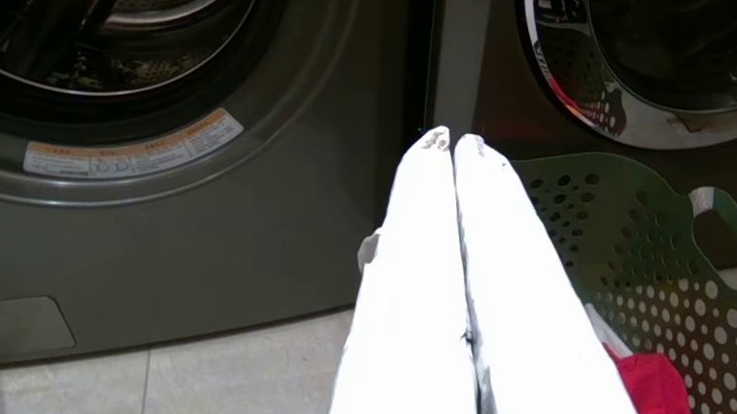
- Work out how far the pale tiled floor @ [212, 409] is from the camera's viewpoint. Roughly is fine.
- 33 in
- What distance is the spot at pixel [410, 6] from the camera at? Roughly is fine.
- 27 in
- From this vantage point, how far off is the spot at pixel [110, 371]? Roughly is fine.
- 35 in
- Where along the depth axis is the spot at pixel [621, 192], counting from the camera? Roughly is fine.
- 31 in
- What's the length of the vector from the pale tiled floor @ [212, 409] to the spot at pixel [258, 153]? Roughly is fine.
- 14 in
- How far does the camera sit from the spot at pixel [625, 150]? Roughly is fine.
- 31 in
